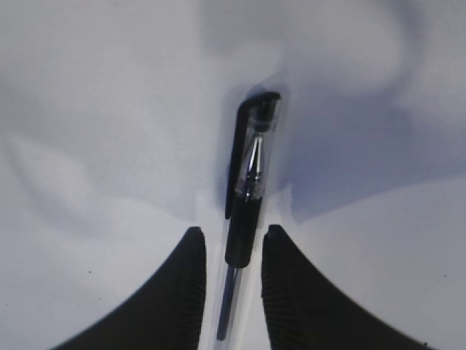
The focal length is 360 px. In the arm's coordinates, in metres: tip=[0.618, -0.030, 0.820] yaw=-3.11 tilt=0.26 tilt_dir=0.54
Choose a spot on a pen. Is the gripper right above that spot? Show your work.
Pen: at (258, 112)
Spot straight below the gripper: (236, 216)
Gap right in the picture ≈ 0.005 m
Gap up in the picture ≈ 0.040 m
Picture right, in the arm's axes = (cos(yaw), sin(yaw)) = (cos(-3.11), sin(-3.11)) = (-1.000, -0.032)
Picture up, in the arm's axes = (-sin(yaw), cos(yaw)) = (0.032, -1.000)
Move = gap right × picture right + gap up × picture up = 0.005 × (-1.000, -0.032) + 0.040 × (0.032, -1.000) = (-0.004, -0.040) m
New position = tip + move = (0.618, -0.030) + (-0.004, -0.040) = (0.614, -0.070) m
Length of the move = √((-0.004)² + (-0.040)²) = 0.040 m
Lined up (within 0.02 m)? 0.040 ≥ 0.02, so no
